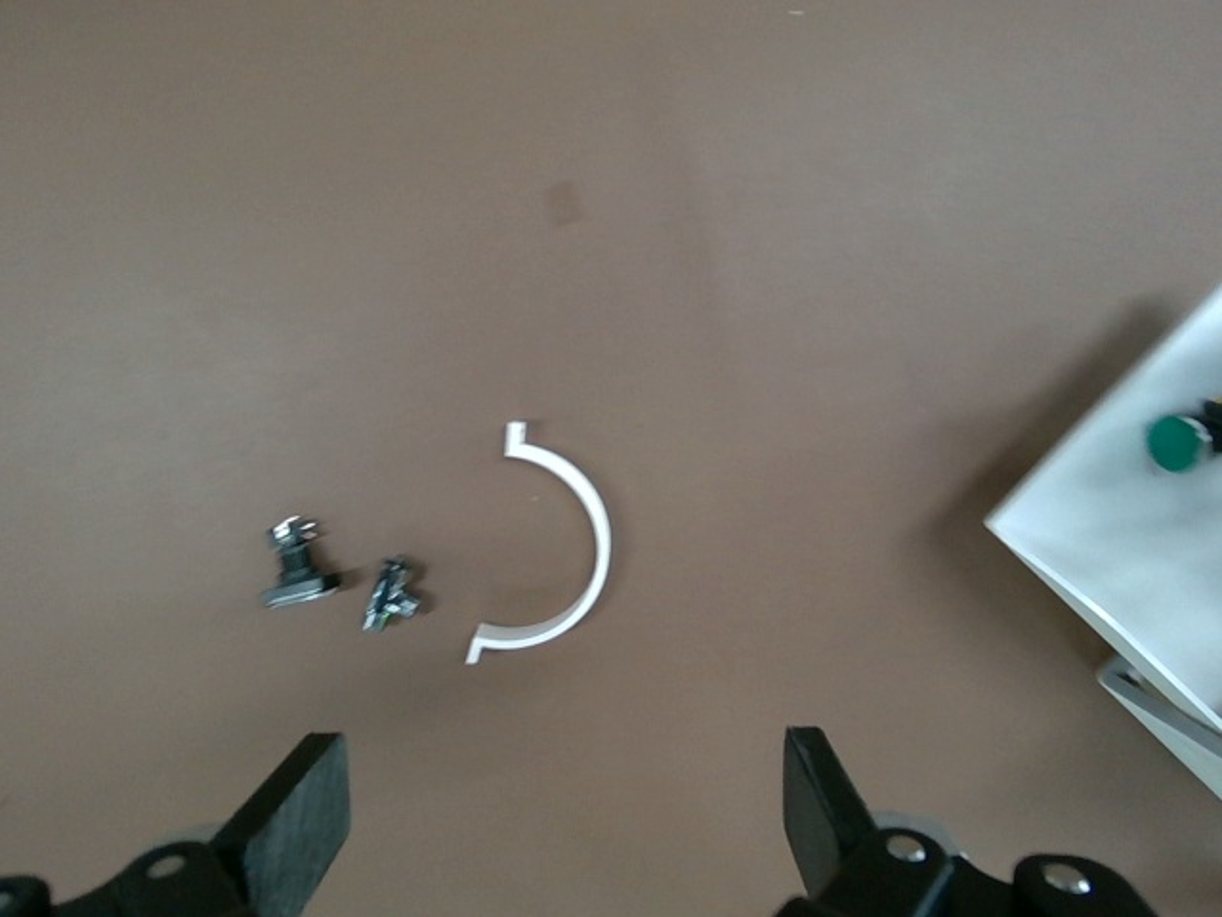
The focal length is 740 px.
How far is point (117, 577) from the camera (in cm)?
59.9
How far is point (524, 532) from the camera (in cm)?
58.7
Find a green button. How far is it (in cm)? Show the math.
Position in the image: (1177, 440)
Endpoints: (1179, 417), (1179, 470)
Size in the image = 470 - 417 = 53 px
Real size ≈ 4.0 cm
Distance from the camera = focal length · real size / size in the image = 740 · 4.0 / 53 = 55.8 cm
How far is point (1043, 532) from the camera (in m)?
0.565
